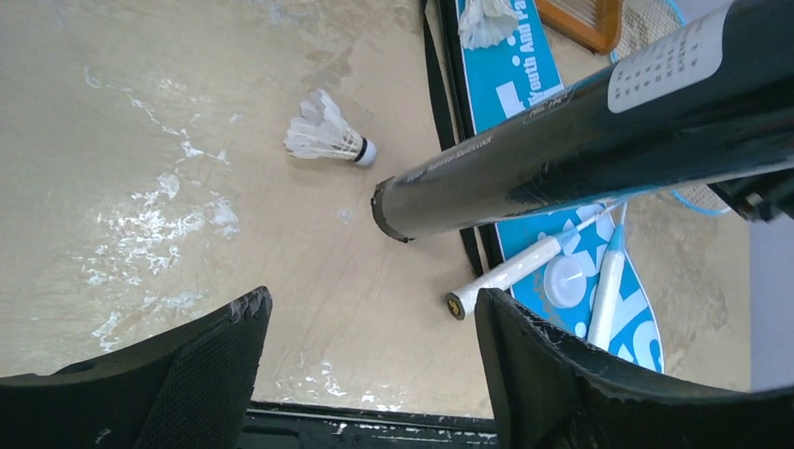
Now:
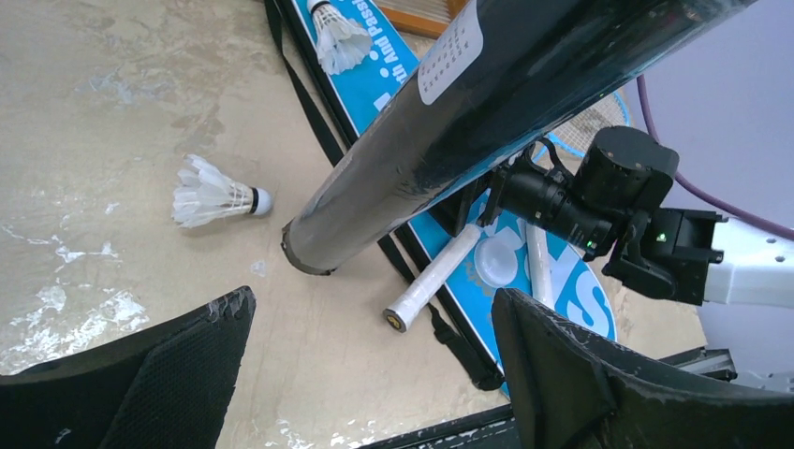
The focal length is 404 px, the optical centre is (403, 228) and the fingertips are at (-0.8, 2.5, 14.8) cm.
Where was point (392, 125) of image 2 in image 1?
[558, 120]
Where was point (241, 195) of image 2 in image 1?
[352, 141]
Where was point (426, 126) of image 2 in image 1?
[597, 132]
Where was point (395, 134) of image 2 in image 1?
[558, 130]
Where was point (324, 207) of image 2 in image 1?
[427, 181]
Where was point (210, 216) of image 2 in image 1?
[319, 153]
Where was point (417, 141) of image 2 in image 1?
[580, 145]
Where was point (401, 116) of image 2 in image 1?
[572, 114]
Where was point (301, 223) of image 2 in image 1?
[397, 187]
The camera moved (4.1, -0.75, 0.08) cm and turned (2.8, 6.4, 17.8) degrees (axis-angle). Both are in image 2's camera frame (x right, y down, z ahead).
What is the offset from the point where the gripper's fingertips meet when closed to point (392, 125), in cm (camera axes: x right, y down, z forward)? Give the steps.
Same point in image 1: (558, 120)
Lens distortion: small
With the camera's turn undone = (558, 120) rotated by (-2.8, -6.4, -17.8) degrees = (472, 110)
Disparity in x = 472 - 392 = 80 px
Pixels from centre = 472 - 403 = 69 px
Depth = (focal length · move right - pixels from centre · move ahead) / disparity = (404 · 4.1 - 69 · 0.08) / 80 = (1656.4 - 5.52) / 80 = 1650.88 / 80 = 20.6 cm
Right of the camera = (x - centre x) · depth / focal length = (392 - 403) · 20.6 / 404 = -0.6 cm
Down from the camera = (y - centre y) · depth / focal length = (125 - 228) · 20.6 / 404 = -5.3 cm
From the fingertips = (right, down, depth) - fingertips = (-0.6, -5.3, 20.6) - (-0.8, 2.5, 14.8) = (0.2, -7.8, 5.8) cm
Is that point where the fingertips would close? no
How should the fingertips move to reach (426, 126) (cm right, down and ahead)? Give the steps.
Same point in image 1: (597, 132)
Lens distortion: small
With the camera's turn undone = (597, 132) rotated by (-2.8, -6.4, -17.8) degrees = (510, 111)
Disparity in x = 510 - 426 = 84 px
Pixels from centre = 510 - 403 = 107 px
Depth = (focal length · move right - pixels from centre · move ahead) / disparity = (404 · 4.1 - 107 · 0.08) / 84 = (1656.4 - 8.56) / 84 = 1647.84 / 84 = 19.6 cm
Right of the camera = (x - centre x) · depth / focal length = (426 - 403) · 19.6 / 404 = 1.1 cm
Down from the camera = (y - centre y) · depth / focal length = (126 - 228) · 19.6 / 404 = -4.9 cm
From the fingertips = (right, down, depth) - fingertips = (1.1, -4.9, 19.6) - (-0.8, 2.5, 14.8) = (1.9, -7.4, 4.8) cm
Is that point where the fingertips would close? no
